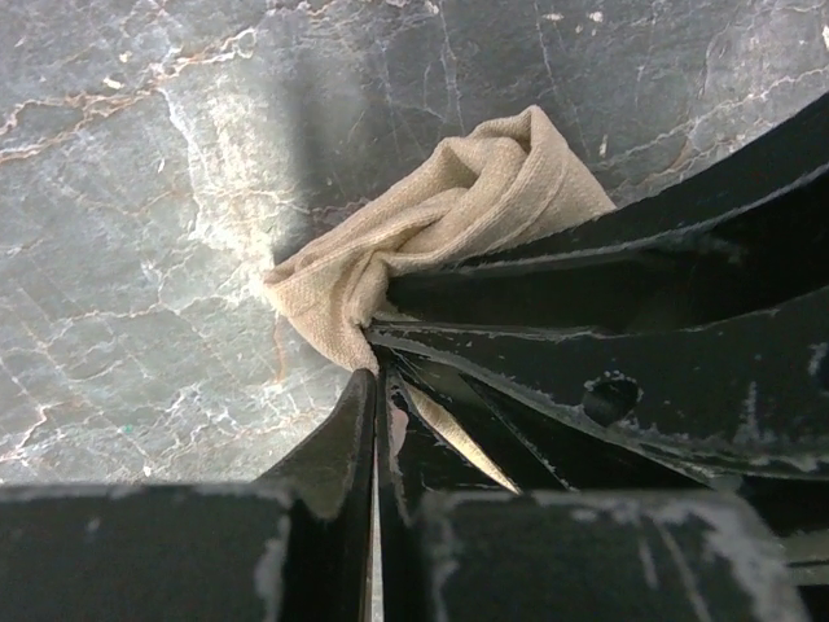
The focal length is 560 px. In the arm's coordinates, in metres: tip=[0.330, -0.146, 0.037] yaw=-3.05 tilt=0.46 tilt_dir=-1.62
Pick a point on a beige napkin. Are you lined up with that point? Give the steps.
Beige napkin: at (503, 187)
Spot straight below the gripper: (372, 337)
Gap right in the image: about 0.030 m
Gap up in the image: about 0.050 m
Image right, in the arm's axes = (cos(yaw), sin(yaw)) = (cos(-3.05), sin(-3.05)) = (-0.996, -0.091)
Image up, in the arm's axes = (-sin(yaw), cos(yaw)) = (0.091, -0.996)
Move = gap right * image right + gap up * image up = 0.030 * (-0.996, -0.091) + 0.050 * (0.091, -0.996) = (-0.025, -0.053) m
New position = tip + move = (0.330, -0.146) + (-0.025, -0.053) = (0.305, -0.199) m
Distance to move = sqrt((-0.025)^2 + (-0.053)^2) = 0.059 m
Lined up (within 0.02 m)? 0.059 >= 0.02, so no
